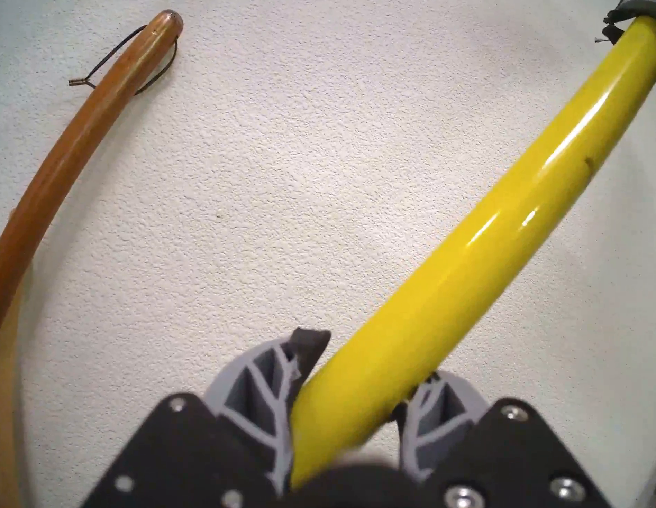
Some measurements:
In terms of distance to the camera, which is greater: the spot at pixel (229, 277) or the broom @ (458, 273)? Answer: spot at pixel (229, 277)
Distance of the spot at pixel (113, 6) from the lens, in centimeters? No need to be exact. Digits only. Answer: 31
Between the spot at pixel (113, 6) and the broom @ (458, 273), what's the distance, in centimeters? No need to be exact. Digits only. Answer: 45
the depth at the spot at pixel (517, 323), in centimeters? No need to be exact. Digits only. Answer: 37
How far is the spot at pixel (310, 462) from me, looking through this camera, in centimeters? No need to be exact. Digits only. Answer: 9
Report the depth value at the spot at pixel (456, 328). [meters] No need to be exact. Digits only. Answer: 0.10
